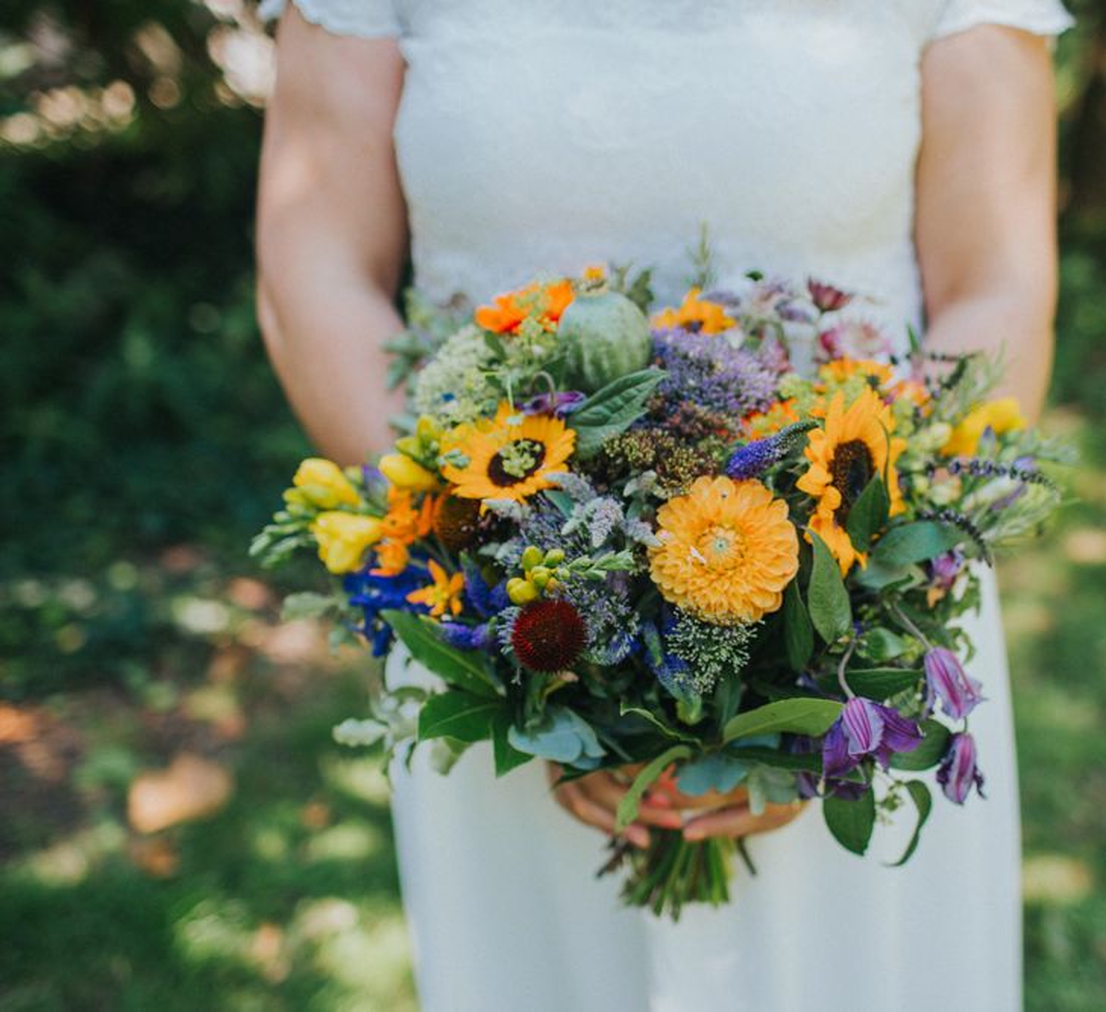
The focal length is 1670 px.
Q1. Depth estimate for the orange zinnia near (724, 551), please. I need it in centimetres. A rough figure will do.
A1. 74 cm

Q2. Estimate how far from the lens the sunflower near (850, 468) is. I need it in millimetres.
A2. 778 mm

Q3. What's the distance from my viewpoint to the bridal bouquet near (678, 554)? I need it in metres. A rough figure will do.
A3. 0.75 m

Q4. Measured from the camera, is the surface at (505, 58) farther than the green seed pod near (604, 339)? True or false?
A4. true

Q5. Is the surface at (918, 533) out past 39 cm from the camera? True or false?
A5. true

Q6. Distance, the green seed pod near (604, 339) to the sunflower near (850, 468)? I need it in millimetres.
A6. 131 mm

